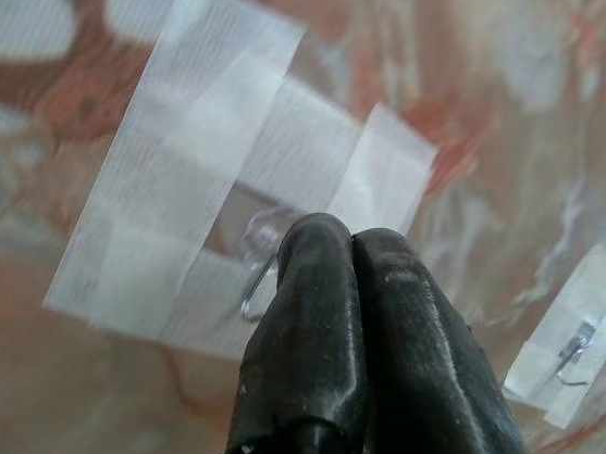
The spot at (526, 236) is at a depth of 20.2 centimeters.
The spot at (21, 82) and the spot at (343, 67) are 8.2 centimeters apart.
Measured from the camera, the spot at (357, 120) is 13.7 centimeters away.
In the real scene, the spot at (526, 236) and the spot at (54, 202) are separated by 18.9 centimeters, point to point.
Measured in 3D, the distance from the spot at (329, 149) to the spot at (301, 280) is 7.7 centimeters.
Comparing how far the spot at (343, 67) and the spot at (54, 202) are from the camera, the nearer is the spot at (54, 202).
